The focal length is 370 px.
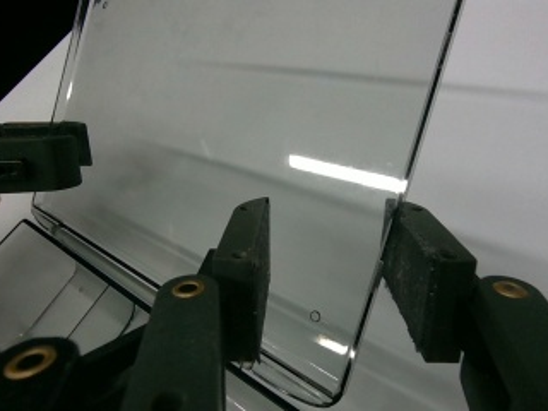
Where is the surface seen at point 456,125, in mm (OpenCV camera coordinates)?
(87, -38, 172)

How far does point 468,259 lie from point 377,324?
0.082m

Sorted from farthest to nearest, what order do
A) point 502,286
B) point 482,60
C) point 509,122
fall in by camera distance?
point 482,60 → point 509,122 → point 502,286

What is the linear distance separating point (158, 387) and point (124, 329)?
6.06 inches

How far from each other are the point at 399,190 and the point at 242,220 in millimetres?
98

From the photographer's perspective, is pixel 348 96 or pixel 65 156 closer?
pixel 65 156

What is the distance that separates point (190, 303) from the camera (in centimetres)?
6.6

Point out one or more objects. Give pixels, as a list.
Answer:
- lid (249, 103)

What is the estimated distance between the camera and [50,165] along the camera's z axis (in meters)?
0.162

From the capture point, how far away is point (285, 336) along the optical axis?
153mm

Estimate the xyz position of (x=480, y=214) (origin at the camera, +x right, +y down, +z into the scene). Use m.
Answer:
(0.084, 0.004, 0.146)

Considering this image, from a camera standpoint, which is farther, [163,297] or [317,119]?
[317,119]

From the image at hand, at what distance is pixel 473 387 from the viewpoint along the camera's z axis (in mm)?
64

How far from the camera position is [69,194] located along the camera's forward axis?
270 millimetres

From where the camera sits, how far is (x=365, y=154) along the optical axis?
18.2cm

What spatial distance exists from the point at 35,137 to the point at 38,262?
0.117 metres

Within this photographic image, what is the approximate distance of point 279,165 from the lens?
20.1 cm

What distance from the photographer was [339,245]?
0.164m
